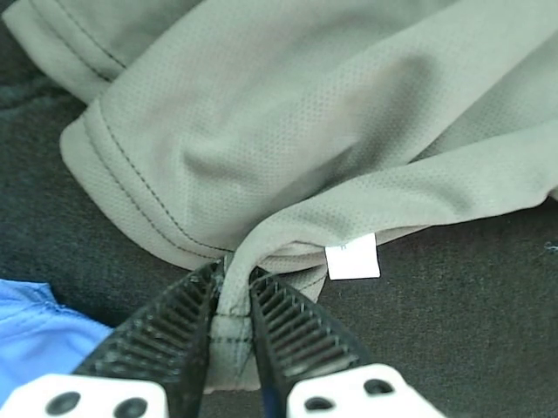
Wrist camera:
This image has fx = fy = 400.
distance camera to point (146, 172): 14 centimeters.
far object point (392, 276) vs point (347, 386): Point (392, 276).
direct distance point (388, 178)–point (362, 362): 7 centimeters.
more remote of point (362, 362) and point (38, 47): Point (38, 47).
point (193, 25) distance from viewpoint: 13 centimeters.
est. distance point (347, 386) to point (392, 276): 10 centimeters.
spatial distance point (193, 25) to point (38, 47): 6 centimeters.
